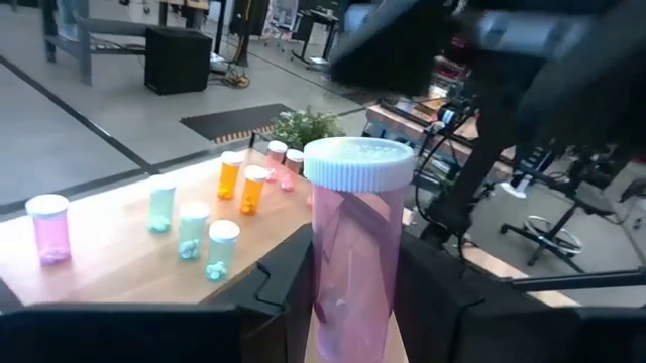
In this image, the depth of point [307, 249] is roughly 0.08 metres.
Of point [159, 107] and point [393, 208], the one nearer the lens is point [393, 208].
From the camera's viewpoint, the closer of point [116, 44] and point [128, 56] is point [116, 44].
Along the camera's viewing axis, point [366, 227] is 0.08 metres out.
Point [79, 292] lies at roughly 0.27 metres from the camera.
